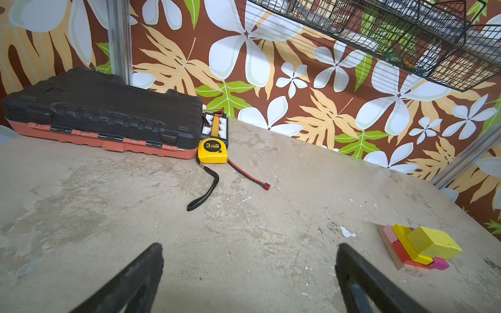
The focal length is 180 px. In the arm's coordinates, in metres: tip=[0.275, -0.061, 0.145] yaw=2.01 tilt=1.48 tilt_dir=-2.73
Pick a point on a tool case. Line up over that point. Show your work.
Tool case: pixel (81, 108)
Going straight down, the gripper lands: below the picture
Offset right in the picture ≈ -0.246 m
Offset up in the picture ≈ 0.216 m
Picture right, in the arm's axes = (cos(yaw), sin(yaw)) = (cos(2.01), sin(2.01)) = (-0.425, 0.905)
Picture up, in the arm's axes = (-sin(yaw), cos(yaw)) = (-0.905, -0.425)
Move = offset right · picture right + offset up · picture up = -0.246 · (-0.425, 0.905) + 0.216 · (-0.905, -0.425) = (-0.091, -0.314) m
New position = tip + move = (0.275, -0.061) + (-0.091, -0.314) = (0.184, -0.375) m
Length of the move = √((-0.091)² + (-0.314)²) = 0.327 m
Lined up before moving (within 0.02 m)? 0.327 ≥ 0.02, so no
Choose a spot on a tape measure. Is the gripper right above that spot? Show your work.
Tape measure: pixel (213, 153)
Going straight down, the gripper lands: below the picture
Offset right in the picture ≈ -0.036 m
Offset up in the picture ≈ 0.241 m
Picture right, in the arm's axes = (cos(yaw), sin(yaw)) = (cos(2.01), sin(2.01)) = (-0.425, 0.905)
Picture up, in the arm's axes = (-sin(yaw), cos(yaw)) = (-0.905, -0.425)
Move = offset right · picture right + offset up · picture up = -0.036 · (-0.425, 0.905) + 0.241 · (-0.905, -0.425) = (-0.203, -0.135) m
New position = tip + move = (0.275, -0.061) + (-0.203, -0.135) = (0.072, -0.196) m
Length of the move = √((-0.203)² + (-0.135)²) = 0.244 m
Lined up (within 0.02 m)? 0.244 ≥ 0.02, so no
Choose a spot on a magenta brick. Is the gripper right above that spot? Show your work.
Magenta brick: pixel (439, 264)
Going straight down, the gripper lands: below the picture
Offset right in the picture ≈ 0.355 m
Offset up in the picture ≈ 0.094 m
Picture right, in the arm's axes = (cos(yaw), sin(yaw)) = (cos(2.01), sin(2.01)) = (-0.425, 0.905)
Picture up, in the arm's axes = (-sin(yaw), cos(yaw)) = (-0.905, -0.425)
Move = offset right · picture right + offset up · picture up = 0.355 · (-0.425, 0.905) + 0.094 · (-0.905, -0.425) = (-0.236, 0.281) m
New position = tip + move = (0.275, -0.061) + (-0.236, 0.281) = (0.039, 0.220) m
Length of the move = √((-0.236)² + 0.281²) = 0.367 m
Lined up (within 0.02 m)? 0.367 ≥ 0.02, so no
